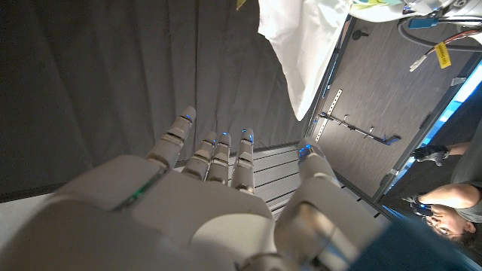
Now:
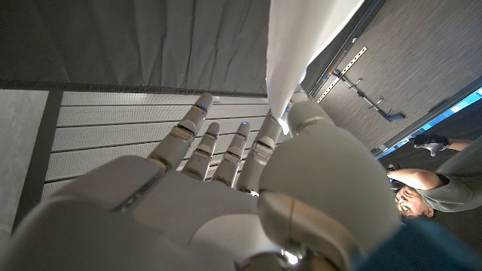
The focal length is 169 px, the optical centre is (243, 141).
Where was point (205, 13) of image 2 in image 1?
[204, 97]
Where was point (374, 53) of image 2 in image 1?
[350, 92]
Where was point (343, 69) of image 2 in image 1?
[328, 110]
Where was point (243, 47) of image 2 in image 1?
[238, 114]
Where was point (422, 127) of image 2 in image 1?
[422, 142]
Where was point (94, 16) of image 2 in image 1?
[120, 119]
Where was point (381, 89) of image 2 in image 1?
[368, 119]
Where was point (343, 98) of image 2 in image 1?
[338, 135]
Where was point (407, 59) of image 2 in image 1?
[379, 90]
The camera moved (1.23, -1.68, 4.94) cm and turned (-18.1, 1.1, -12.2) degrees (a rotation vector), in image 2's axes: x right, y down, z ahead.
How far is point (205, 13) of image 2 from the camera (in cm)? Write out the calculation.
Match in image 1: (204, 97)
Lens distortion: small, but non-square pixels can throw off triangulation
Estimated depth ≈ 54.4 cm
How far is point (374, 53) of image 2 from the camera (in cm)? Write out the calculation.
Match in image 1: (350, 92)
Lens distortion: small, but non-square pixels can throw off triangulation
Estimated depth ≈ 184.4 cm
